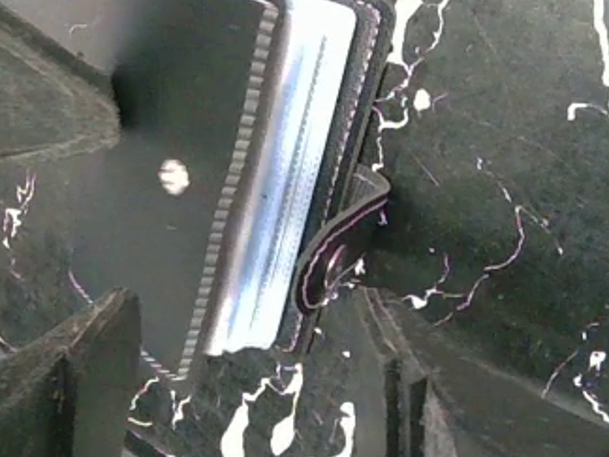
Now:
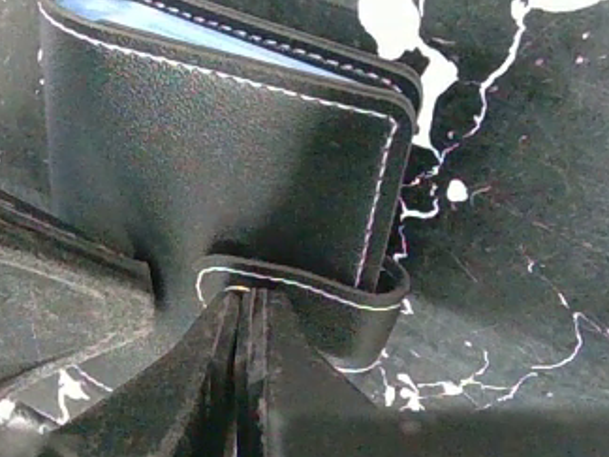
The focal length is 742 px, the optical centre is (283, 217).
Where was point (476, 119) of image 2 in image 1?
[435, 35]
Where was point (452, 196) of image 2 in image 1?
[418, 105]
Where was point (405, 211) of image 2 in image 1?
[382, 123]
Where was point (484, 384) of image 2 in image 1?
[445, 293]
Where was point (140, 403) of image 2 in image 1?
on the gripper
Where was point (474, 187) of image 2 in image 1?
[435, 94]
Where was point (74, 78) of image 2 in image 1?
out of view
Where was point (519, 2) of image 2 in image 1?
out of view
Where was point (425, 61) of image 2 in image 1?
out of view
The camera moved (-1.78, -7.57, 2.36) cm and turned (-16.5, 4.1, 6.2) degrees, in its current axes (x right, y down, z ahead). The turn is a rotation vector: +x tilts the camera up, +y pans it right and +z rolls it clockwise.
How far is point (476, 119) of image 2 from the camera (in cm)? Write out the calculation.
In image 1: (435, 35)
Lens distortion: small
With the camera's turn undone = (435, 35) rotated by (16.5, -4.1, -6.2) degrees = (361, -227)
Shift in y = -227 - 119 = -346 px
Pixels from centre = -227 - 217 = -444 px
Depth = (focal length · move down - pixels from centre · move ahead) / shift = (742 · (-7.57) - (-444) · 2.36) / (-346) = (-5616.94 - (-1047.84)) / (-346) = -4569.1 / (-346) = 13.2 cm
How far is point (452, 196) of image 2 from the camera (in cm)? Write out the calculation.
In image 1: (418, 105)
Lens distortion: small
With the camera's turn undone = (418, 105) rotated by (16.5, -4.1, -6.2) degrees = (347, -140)
Shift in y = -140 - 196 = -336 px
Pixels from centre = -140 - 217 = -357 px
Depth = (focal length · move down - pixels from centre · move ahead) / shift = (742 · (-7.57) - (-357) · 2.36) / (-336) = (-5616.94 - (-842.52)) / (-336) = -4774.42 / (-336) = 14.2 cm
